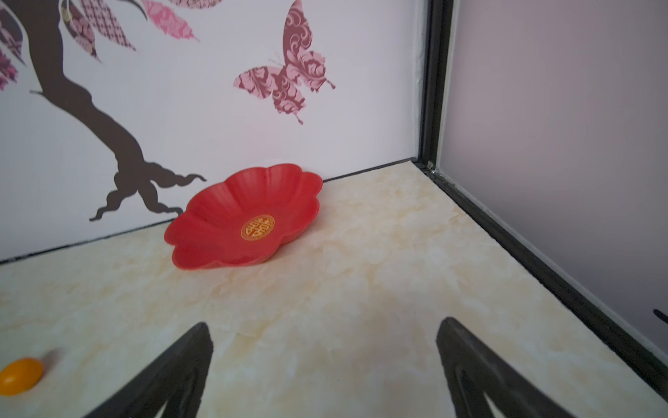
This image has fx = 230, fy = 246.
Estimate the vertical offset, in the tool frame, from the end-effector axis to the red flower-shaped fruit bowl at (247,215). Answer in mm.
down by 138 mm

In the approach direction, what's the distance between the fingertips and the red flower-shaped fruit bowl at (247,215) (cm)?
about 32.3 cm

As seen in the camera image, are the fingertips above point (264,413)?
yes

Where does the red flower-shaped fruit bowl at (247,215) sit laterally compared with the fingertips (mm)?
left by 143 mm

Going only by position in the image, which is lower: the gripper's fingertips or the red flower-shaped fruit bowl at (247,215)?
the gripper's fingertips

